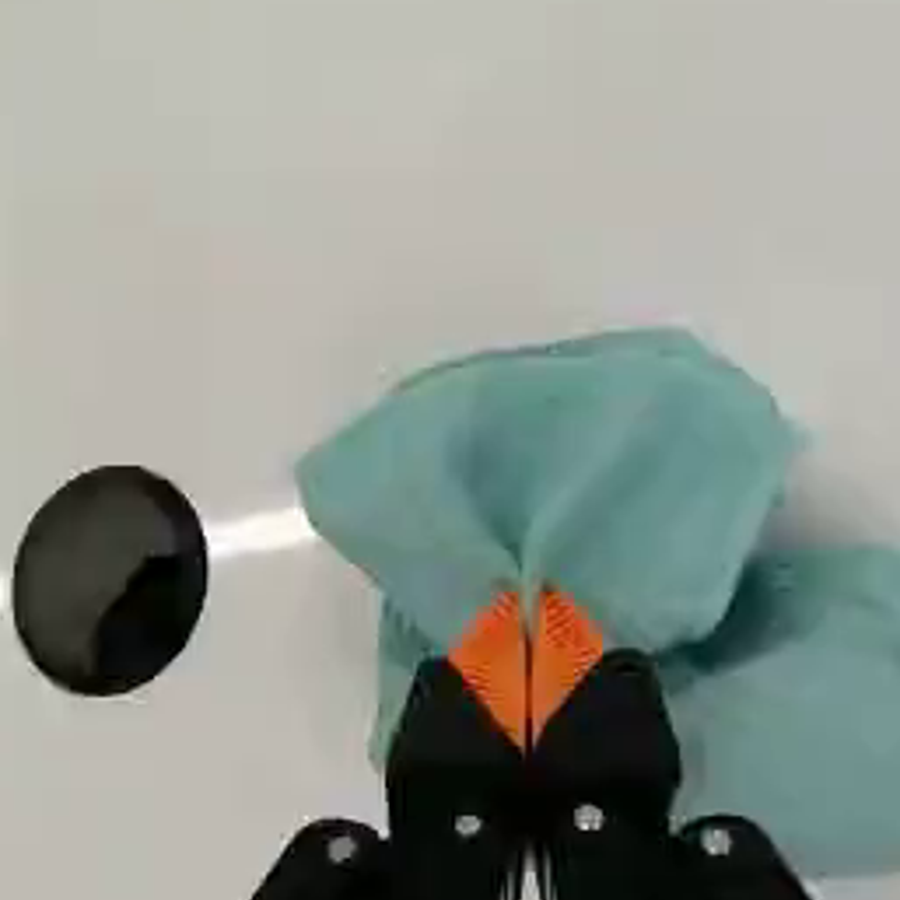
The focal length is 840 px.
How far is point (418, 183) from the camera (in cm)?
31.6
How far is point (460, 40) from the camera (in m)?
0.322
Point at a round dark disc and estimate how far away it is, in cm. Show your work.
Position in the image: (113, 576)
Edge pixels: (110, 467), (110, 695)
Apparent span = 695 − 467 = 228 px
Real span ≈ 8.6 cm
Depth = focal length × real span / apparent span = 840 × 8.6 / 228 = 31.7 cm
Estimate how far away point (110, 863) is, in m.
0.294
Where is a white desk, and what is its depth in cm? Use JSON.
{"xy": [495, 68], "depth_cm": 31.7}
